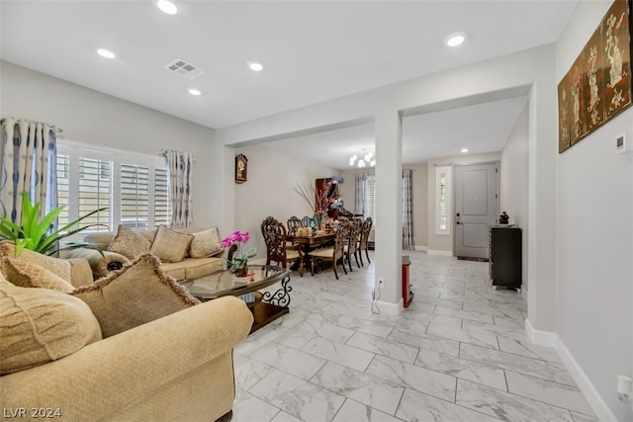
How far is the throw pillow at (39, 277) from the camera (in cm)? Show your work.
Edges: (5, 267), (74, 289)
Real span: about 27.9 cm
Span in pixels = sqrt((74 - 5)^2 + (289 - 267)^2) = 72 px
Focal length: about 250 px
Distance = focal length * real span / span in pixels = 250 * 27.9 / 72 = 96.9 cm
